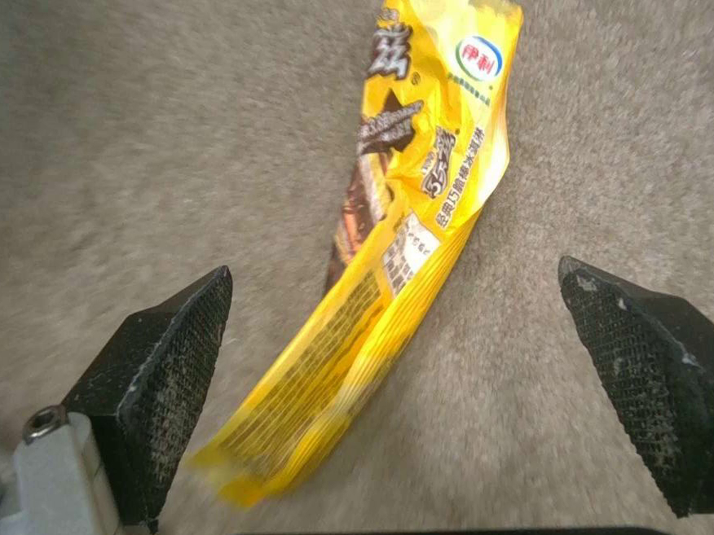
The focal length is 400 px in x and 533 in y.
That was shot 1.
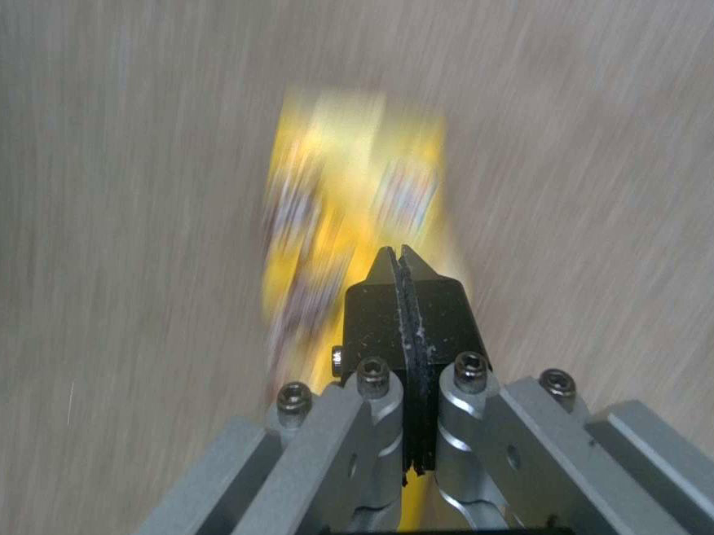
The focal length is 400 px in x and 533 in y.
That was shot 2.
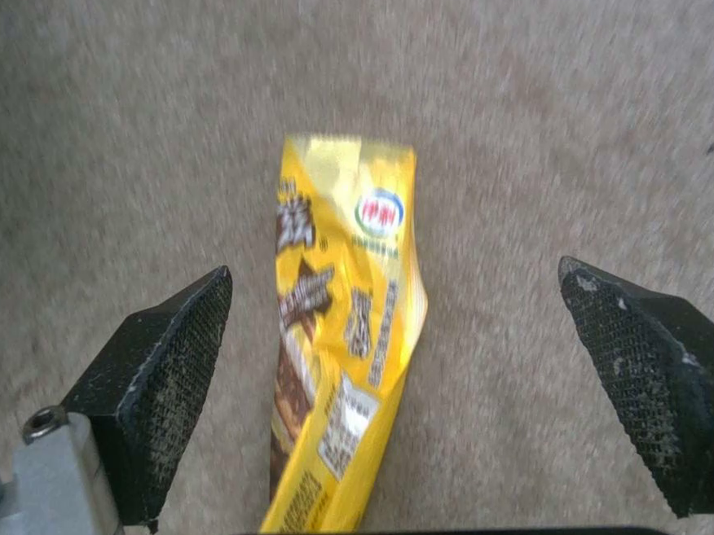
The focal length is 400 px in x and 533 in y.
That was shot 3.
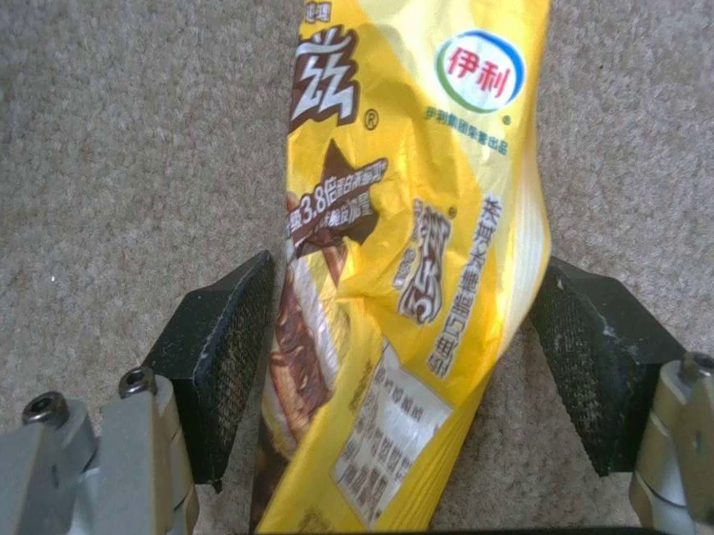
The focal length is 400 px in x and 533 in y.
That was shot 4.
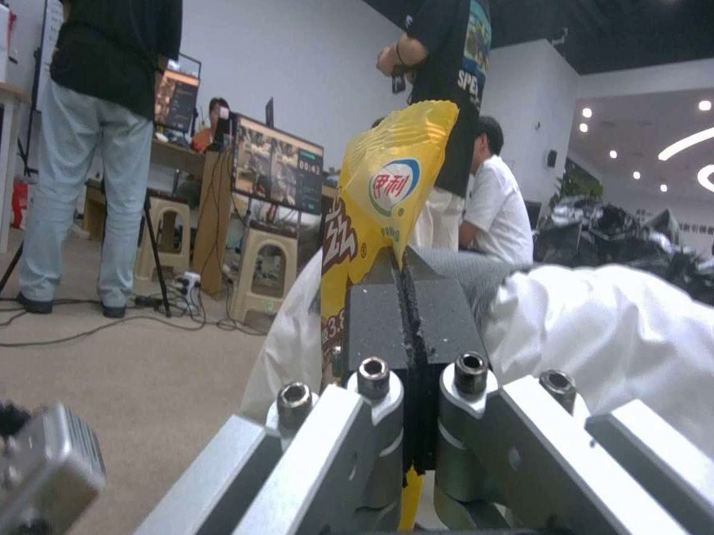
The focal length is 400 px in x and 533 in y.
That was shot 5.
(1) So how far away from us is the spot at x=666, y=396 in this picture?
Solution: 37.6 centimeters
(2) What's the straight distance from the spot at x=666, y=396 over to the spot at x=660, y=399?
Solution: 0.5 centimeters
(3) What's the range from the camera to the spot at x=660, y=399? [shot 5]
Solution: 37.9 centimeters
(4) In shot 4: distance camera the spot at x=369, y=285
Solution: 9.8 centimeters
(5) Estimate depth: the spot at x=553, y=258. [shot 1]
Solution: 21.4 centimeters
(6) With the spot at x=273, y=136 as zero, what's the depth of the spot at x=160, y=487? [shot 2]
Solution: -3.6 centimeters
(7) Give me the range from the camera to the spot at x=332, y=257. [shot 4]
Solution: 10.4 centimeters
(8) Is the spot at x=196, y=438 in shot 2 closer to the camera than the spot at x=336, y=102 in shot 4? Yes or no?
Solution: no
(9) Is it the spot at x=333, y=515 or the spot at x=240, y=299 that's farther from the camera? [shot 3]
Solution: the spot at x=240, y=299
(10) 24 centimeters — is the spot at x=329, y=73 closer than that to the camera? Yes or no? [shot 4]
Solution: yes
